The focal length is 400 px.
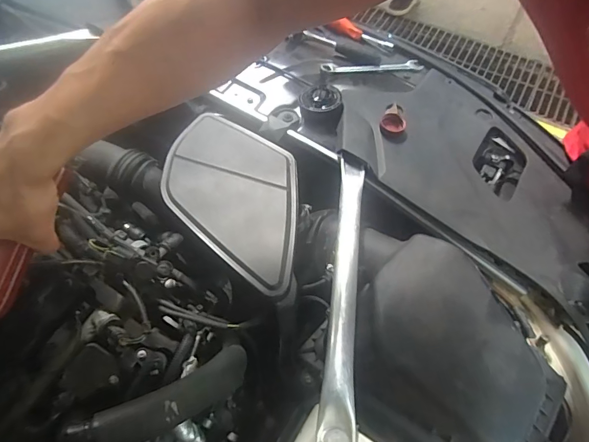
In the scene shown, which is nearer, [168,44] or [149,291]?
[168,44]

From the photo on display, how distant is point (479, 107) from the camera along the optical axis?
71.5 cm

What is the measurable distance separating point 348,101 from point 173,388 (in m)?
0.50

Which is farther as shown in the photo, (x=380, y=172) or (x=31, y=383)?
(x=380, y=172)

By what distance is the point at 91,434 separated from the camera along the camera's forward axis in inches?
15.69

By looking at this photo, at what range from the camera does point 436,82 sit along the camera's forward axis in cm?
74.9

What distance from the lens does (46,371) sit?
1.482ft

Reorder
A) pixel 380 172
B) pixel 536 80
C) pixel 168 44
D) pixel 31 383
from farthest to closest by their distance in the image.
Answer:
pixel 536 80
pixel 380 172
pixel 31 383
pixel 168 44

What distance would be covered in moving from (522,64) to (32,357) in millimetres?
2452

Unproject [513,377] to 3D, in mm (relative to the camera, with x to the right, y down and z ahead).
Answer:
(236, 168, 424)

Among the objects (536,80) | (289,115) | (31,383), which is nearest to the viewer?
(31,383)

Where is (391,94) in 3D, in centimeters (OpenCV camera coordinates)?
(17.5, -22.7, 71.2)

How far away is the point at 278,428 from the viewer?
2.799 feet

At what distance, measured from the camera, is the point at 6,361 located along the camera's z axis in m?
0.44

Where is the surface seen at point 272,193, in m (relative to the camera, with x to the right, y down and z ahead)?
(-0.031, -0.039, 0.571)

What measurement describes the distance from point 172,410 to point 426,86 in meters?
0.66

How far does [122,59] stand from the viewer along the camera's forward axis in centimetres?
33.1

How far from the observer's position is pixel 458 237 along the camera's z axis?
1.847 feet

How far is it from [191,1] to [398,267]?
14.36 inches

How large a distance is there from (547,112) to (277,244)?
6.696ft

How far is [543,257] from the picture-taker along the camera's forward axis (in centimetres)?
52.6

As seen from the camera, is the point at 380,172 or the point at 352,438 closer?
the point at 352,438

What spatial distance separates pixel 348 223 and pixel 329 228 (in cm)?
7.4
